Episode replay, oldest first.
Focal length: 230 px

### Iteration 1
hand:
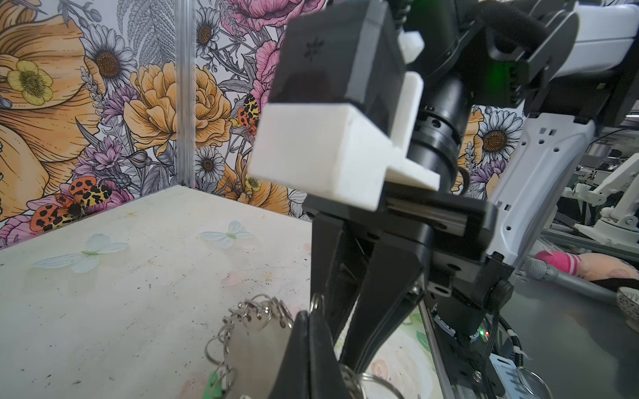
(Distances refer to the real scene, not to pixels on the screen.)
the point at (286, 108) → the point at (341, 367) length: 107 millimeters.

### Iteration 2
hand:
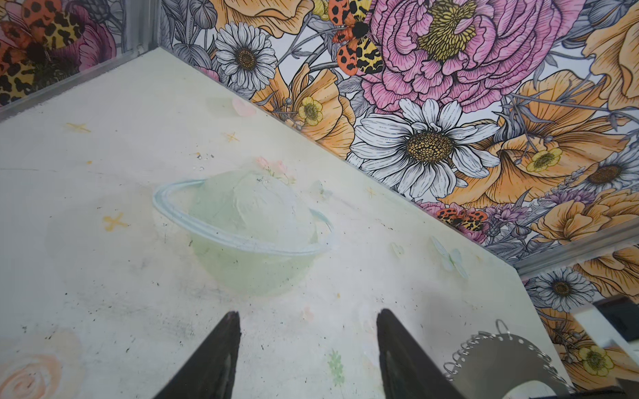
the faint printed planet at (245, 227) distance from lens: 328 millimeters.
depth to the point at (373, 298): 386 millimeters.
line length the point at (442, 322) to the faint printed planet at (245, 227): 393 millimeters.
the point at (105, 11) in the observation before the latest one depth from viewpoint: 451 millimeters.
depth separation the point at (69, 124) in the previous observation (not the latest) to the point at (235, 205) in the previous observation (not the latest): 230 millimeters.
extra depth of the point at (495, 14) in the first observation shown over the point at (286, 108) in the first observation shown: 76 millimeters.
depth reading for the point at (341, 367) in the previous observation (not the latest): 108 millimeters.
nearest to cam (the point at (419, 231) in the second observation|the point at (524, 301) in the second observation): The point at (419, 231) in the second observation.
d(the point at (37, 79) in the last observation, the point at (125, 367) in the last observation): 388 millimeters.
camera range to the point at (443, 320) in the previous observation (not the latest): 395 millimeters.
